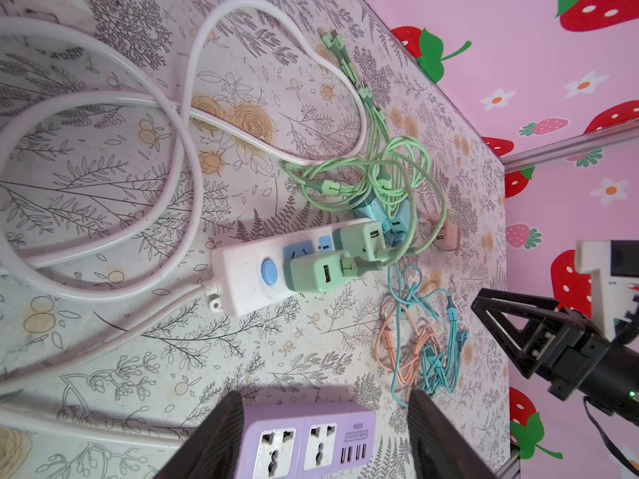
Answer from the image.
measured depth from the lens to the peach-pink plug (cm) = 42.9
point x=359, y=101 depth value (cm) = 34.6
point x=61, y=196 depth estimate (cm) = 17.1
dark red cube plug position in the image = can't see any dark red cube plug
